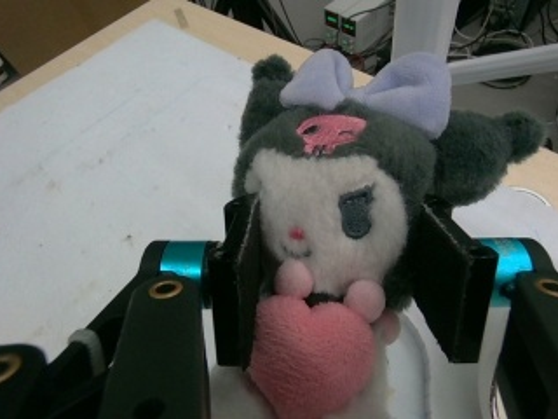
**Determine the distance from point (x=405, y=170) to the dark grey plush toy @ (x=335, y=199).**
About 1.8 cm

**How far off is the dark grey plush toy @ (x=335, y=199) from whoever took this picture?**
About 8.8 cm

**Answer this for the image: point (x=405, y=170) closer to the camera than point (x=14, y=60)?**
Yep

